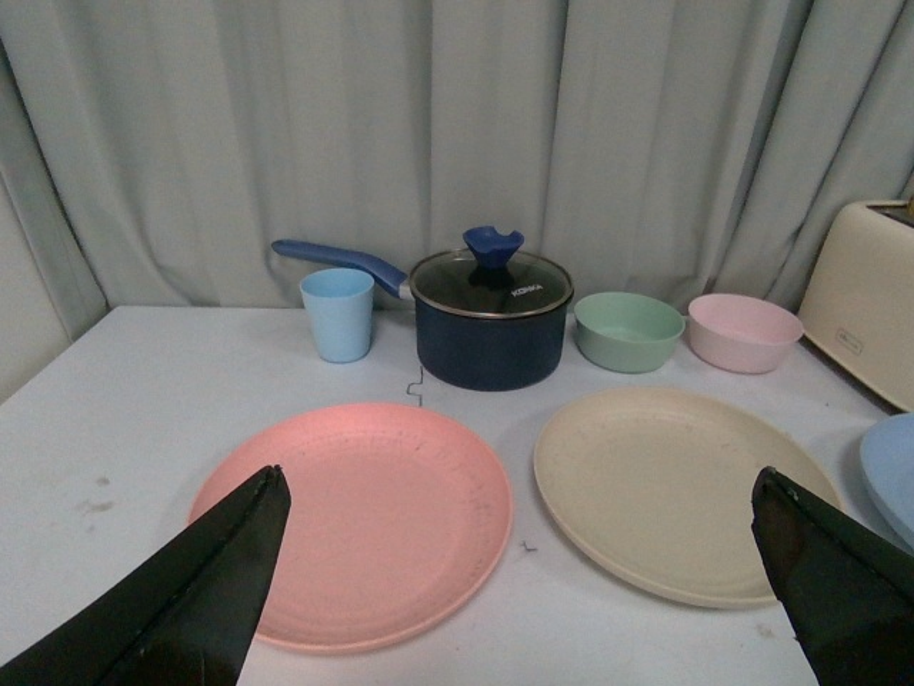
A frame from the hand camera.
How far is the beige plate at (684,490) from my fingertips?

~0.397 m.

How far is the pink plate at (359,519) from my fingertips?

~0.344 m.

